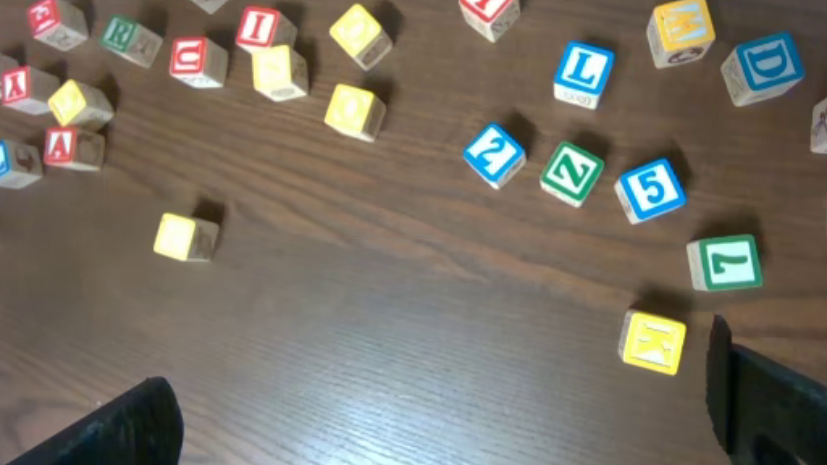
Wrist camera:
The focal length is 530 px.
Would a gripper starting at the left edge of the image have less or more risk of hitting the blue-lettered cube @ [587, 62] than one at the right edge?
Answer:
Less.
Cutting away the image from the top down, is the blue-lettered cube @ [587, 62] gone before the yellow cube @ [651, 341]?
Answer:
Yes.
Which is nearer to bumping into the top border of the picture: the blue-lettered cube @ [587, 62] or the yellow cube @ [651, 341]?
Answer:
The blue-lettered cube.
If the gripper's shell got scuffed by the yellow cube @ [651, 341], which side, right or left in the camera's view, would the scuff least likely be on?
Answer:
Left.
